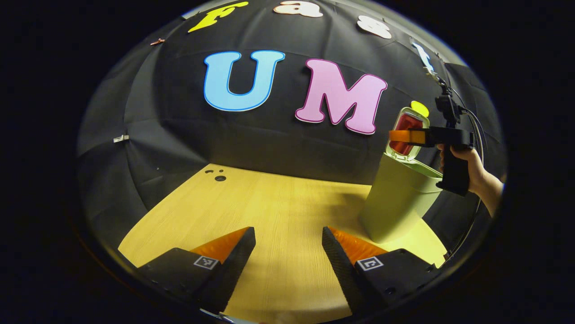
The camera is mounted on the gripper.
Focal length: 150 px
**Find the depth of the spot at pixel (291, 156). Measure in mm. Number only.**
651

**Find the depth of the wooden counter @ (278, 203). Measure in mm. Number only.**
522

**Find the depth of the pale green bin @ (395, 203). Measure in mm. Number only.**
298

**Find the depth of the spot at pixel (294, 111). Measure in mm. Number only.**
538

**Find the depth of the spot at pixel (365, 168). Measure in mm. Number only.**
628

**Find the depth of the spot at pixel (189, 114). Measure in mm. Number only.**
517

